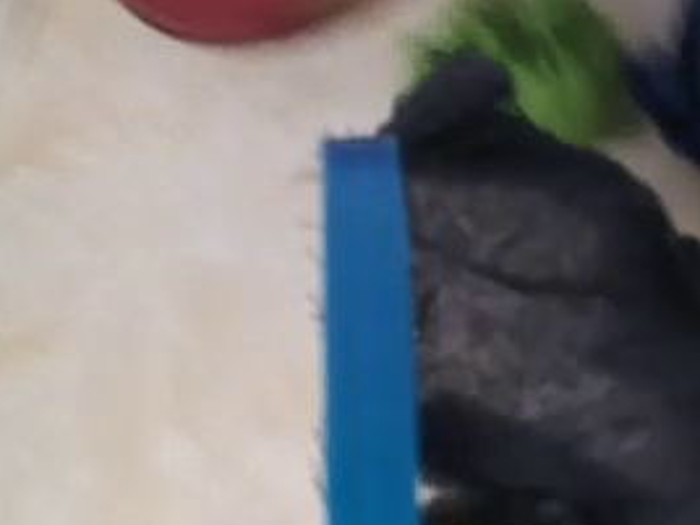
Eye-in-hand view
I want the one farther from the camera, pixel (202, 395) or pixel (427, 40).
Answer:
pixel (202, 395)
I want the one farther from the camera, pixel (377, 220) or pixel (3, 116).
Answer:
pixel (3, 116)
Depth of pixel (267, 181) from the viewer, in centimetres? Roughly is fine. Just the number.
Answer:
31
Check: pixel (218, 228) nearer than 50 cm to camera? Reply YES or NO.
Answer:
YES
how far apart pixel (377, 220) and pixel (100, 43)
Use centimetres. Roughly is fine. Just the number.
Answer:
24
